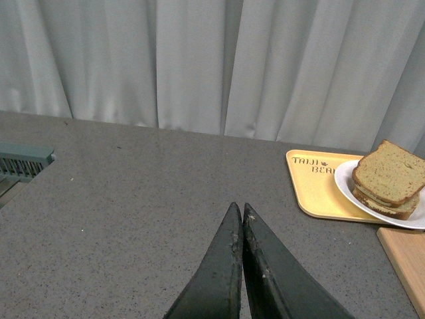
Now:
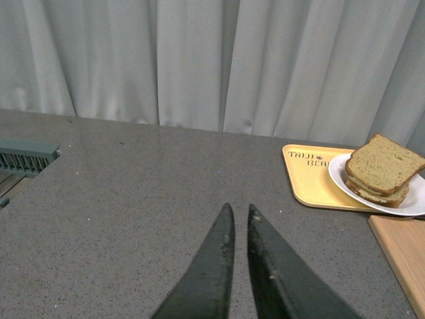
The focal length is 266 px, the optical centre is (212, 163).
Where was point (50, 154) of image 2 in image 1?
[45, 158]
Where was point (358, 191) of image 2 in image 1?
[366, 201]
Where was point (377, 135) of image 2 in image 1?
[385, 142]
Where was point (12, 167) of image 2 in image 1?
[5, 172]
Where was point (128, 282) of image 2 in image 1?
[123, 302]
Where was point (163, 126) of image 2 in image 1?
[162, 129]
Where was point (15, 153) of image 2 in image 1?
[8, 157]
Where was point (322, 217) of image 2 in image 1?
[328, 229]
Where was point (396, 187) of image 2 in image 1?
[406, 198]
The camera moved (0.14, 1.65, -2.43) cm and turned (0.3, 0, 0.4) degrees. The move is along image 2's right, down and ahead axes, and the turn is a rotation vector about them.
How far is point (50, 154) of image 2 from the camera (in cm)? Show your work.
Match in image 1: (45, 158)
Lens distortion: small
Without the rotation = (45, 158) rotated by (-0.3, 0, -0.4) degrees = (45, 161)
Shift in y = 161 − 154 = 7 px, too small to triangulate
Estimated depth ≈ 61.6 cm
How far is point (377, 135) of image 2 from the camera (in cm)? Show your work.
Match in image 1: (385, 142)
Lens distortion: small
Without the rotation = (385, 142) rotated by (-0.3, 0, -0.4) degrees = (385, 142)
Shift in x = 385 − 377 = 8 px, too small to triangulate
Estimated depth ≈ 56.9 cm
